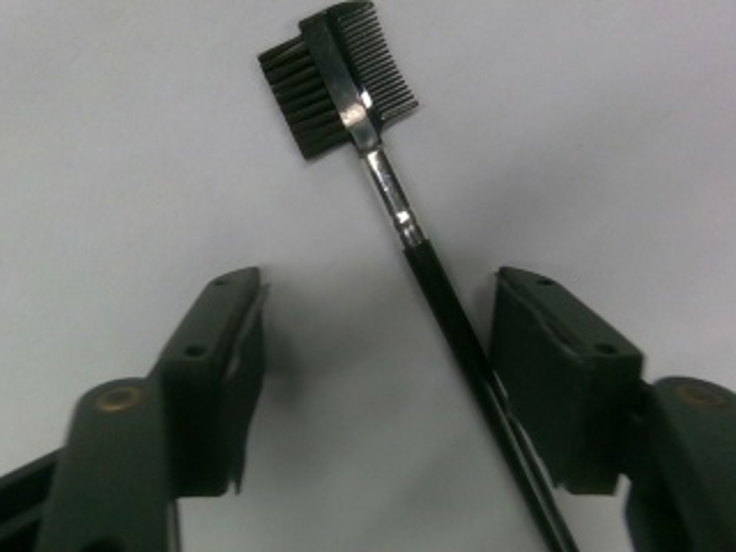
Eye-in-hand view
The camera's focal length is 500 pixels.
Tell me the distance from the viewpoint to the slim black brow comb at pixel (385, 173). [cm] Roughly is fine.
Somewhere near 10 centimetres.
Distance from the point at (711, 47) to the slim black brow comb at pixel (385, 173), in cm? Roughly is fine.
Best guess: 7 centimetres.
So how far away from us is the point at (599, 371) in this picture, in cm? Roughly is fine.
Looks like 7 centimetres.
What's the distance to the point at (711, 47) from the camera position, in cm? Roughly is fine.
It's roughly 11 centimetres from the lens.
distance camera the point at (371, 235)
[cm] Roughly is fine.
That's 11 centimetres.
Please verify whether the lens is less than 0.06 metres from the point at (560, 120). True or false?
false
